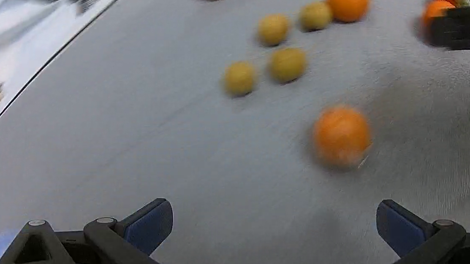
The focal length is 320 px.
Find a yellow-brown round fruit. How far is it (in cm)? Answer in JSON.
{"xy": [289, 62], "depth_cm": 24.1}
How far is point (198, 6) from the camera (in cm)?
31.7
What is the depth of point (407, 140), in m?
0.21
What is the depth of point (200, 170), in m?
0.23
